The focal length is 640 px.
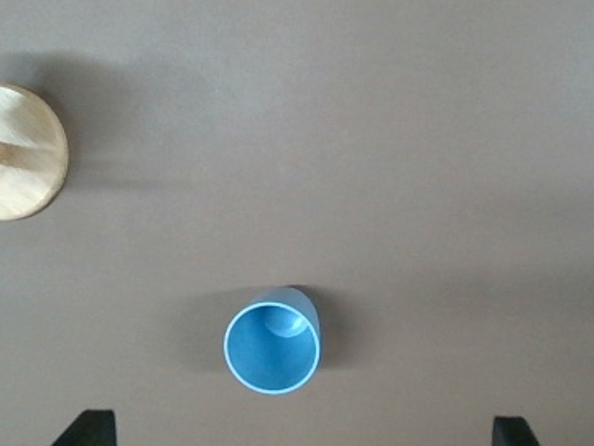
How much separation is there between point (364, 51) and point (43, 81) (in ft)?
1.007

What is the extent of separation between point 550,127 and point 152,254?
402 mm

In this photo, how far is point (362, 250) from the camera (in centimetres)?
61.7

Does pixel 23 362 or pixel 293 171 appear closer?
pixel 293 171

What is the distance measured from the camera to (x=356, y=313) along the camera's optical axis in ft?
2.056

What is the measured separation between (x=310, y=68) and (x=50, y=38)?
248 millimetres

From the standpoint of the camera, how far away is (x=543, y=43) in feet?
1.874

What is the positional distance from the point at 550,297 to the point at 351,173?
0.228 meters

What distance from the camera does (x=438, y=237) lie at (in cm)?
60.7

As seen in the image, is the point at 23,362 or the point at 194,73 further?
the point at 23,362

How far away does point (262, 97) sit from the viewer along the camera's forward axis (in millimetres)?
604

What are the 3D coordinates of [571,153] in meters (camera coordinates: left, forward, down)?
(-0.260, 0.583, -0.065)

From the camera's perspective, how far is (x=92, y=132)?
0.626 meters

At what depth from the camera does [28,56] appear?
0.621 m

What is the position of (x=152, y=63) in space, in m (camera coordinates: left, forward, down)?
(0.136, 0.610, -0.151)

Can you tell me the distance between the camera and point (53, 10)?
61.2 cm

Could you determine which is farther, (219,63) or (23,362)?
(23,362)

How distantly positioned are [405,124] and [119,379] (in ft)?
1.255

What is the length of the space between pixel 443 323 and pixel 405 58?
0.258 m

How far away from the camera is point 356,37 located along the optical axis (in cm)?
58.7

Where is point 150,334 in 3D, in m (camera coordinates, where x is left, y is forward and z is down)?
(0.145, 0.650, 0.111)
